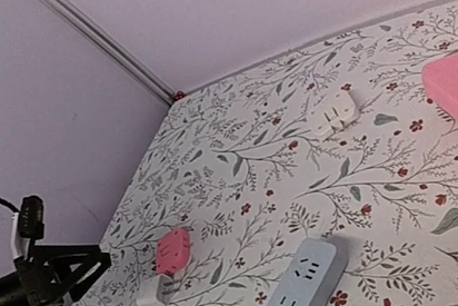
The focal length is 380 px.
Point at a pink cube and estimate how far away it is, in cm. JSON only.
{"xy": [175, 246], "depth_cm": 52.7}
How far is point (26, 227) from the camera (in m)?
0.428
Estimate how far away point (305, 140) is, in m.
0.480
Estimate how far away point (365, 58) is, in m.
0.483
